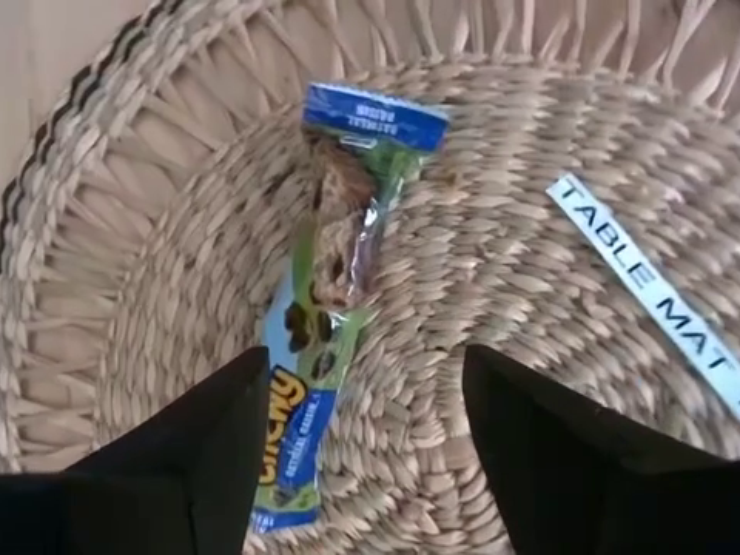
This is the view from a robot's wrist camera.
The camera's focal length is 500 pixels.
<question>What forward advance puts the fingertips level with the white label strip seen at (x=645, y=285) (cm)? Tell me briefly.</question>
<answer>4.0cm more.</answer>
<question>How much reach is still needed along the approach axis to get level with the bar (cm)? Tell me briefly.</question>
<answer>About 3.7cm along the axis.</answer>
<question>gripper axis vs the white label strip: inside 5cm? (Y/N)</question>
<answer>N.</answer>
